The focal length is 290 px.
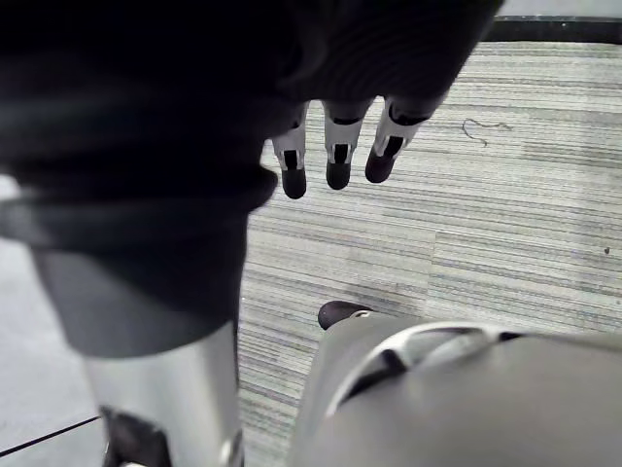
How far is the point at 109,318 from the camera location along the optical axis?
0.071m

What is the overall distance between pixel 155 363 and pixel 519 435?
0.122m

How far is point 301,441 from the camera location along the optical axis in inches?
5.80

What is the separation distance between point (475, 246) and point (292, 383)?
44.6cm

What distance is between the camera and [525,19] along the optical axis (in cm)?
52.8

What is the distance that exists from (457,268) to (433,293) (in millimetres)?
63

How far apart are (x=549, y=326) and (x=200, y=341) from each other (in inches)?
24.16

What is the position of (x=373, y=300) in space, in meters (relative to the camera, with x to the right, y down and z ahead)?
(0.141, 0.109, 0.579)

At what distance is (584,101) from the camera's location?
1.731 feet

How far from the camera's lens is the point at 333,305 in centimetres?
56.6

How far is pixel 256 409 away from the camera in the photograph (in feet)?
2.015

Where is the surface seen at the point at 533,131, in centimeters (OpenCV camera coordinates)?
(43.1, -21.1, 54.5)

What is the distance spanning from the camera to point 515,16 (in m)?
0.527

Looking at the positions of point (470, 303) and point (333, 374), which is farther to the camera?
point (470, 303)

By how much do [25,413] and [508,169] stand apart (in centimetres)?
92.1

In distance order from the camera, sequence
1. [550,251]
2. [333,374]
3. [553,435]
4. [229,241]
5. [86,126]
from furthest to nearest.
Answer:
1. [550,251]
2. [333,374]
3. [553,435]
4. [229,241]
5. [86,126]

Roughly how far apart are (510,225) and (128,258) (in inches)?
24.65

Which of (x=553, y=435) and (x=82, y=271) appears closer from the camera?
(x=82, y=271)

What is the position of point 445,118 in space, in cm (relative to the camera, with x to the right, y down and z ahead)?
(29.0, -25.6, 59.5)

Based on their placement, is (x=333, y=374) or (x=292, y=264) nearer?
(x=333, y=374)

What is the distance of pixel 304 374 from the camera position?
1.960 feet

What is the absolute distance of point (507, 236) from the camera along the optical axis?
1.738ft

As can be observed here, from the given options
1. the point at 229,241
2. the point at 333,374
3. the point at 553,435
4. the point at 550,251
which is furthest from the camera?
the point at 550,251
